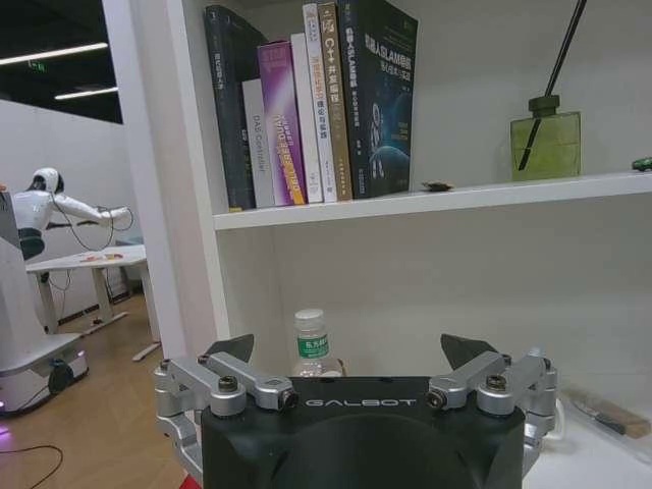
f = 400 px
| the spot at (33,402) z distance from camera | 226.5 cm |
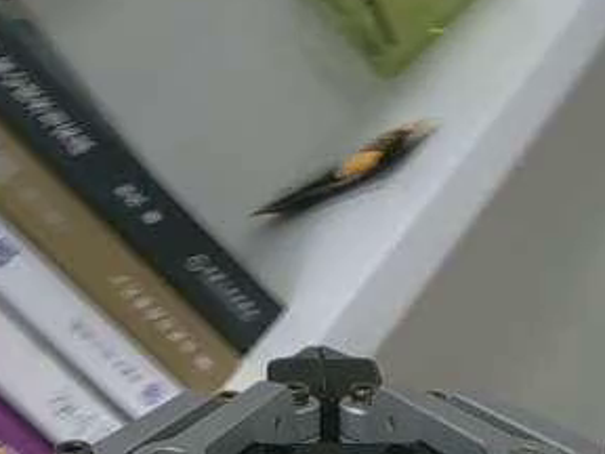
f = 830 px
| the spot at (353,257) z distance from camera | 28.0 cm |
